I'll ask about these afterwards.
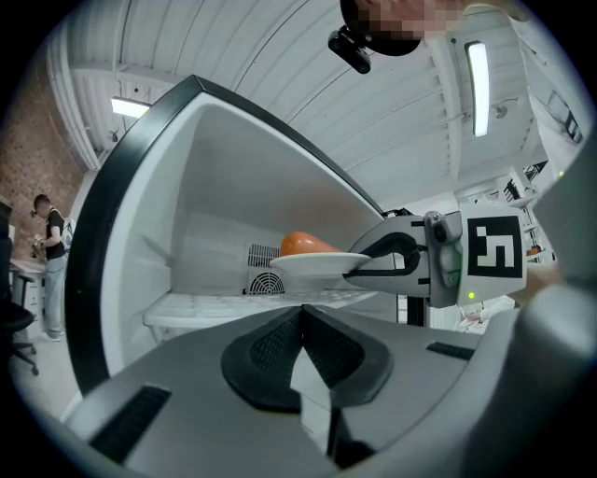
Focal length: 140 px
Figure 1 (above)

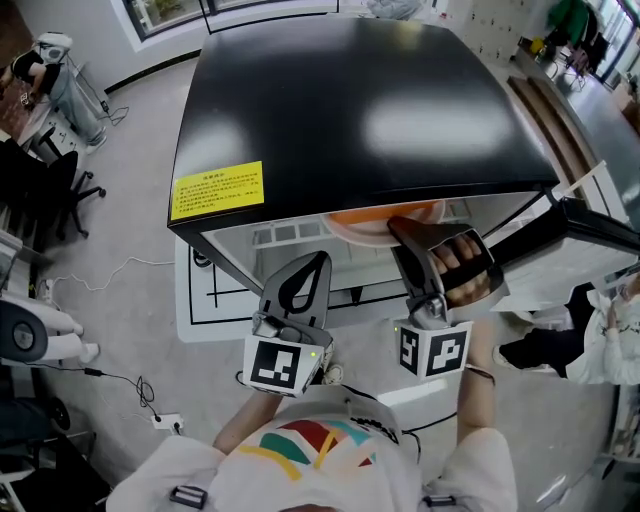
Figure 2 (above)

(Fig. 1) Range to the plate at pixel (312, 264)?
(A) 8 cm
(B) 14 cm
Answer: B
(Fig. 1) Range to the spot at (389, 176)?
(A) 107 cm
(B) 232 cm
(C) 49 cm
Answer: B
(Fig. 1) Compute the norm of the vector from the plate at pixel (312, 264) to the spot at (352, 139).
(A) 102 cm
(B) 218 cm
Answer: B
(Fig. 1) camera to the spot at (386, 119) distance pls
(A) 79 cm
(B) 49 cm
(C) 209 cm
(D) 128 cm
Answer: D
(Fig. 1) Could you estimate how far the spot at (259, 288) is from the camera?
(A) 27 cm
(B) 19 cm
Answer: A
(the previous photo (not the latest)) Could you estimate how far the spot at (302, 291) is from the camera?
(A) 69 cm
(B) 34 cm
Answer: B
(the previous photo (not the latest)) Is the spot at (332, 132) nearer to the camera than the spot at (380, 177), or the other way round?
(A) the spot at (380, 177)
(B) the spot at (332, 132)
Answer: B
